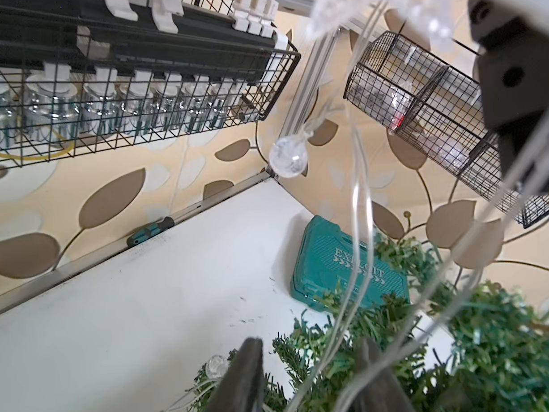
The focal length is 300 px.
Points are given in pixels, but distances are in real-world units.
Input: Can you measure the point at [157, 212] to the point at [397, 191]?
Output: ~51.9 centimetres
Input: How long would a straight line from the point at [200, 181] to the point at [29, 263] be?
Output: ~28.7 centimetres
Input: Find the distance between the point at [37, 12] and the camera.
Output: ~15.7 centimetres
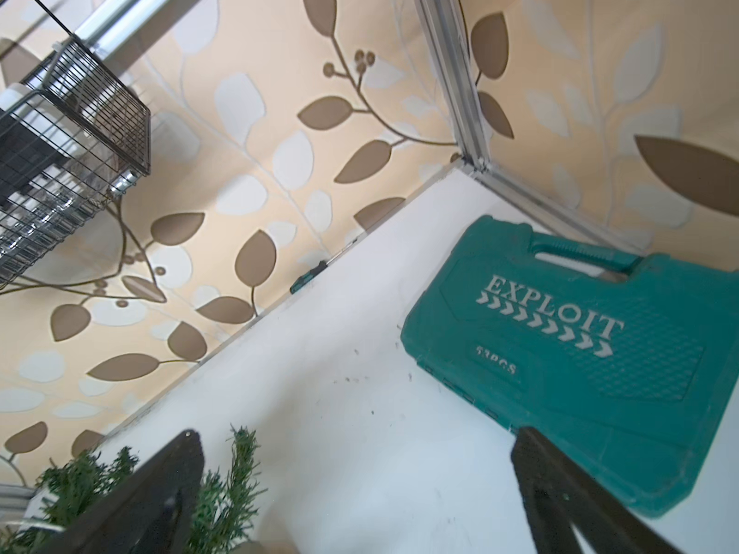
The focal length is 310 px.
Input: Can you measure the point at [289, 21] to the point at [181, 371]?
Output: ~61.6 centimetres
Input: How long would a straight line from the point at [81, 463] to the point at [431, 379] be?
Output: ~35.0 centimetres
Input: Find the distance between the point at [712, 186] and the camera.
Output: ~25.3 centimetres
